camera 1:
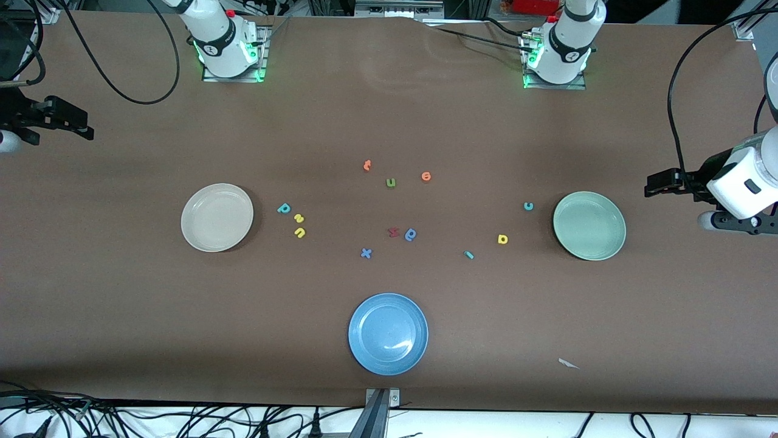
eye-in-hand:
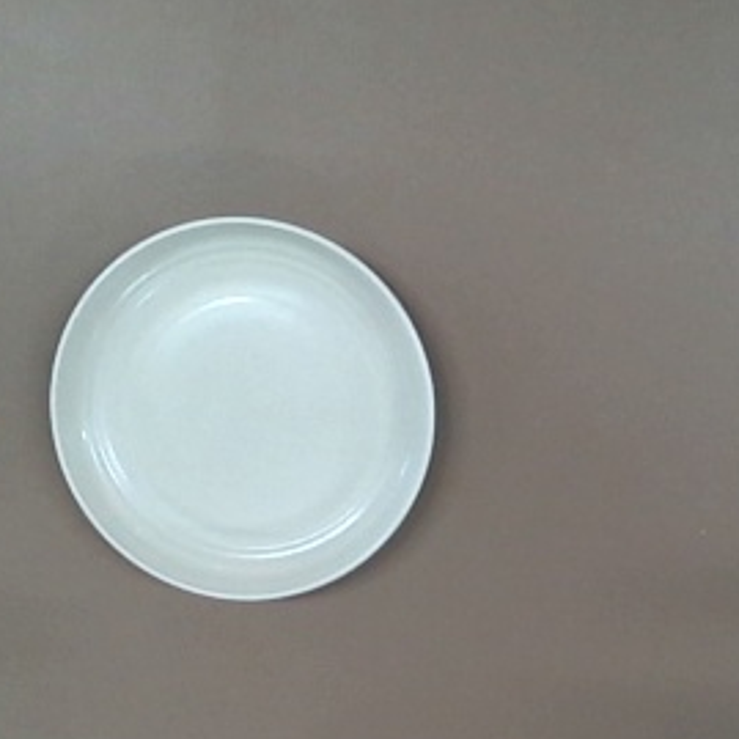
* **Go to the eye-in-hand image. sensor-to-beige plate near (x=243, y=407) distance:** 569 mm
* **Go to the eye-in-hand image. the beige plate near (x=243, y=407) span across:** 199 mm
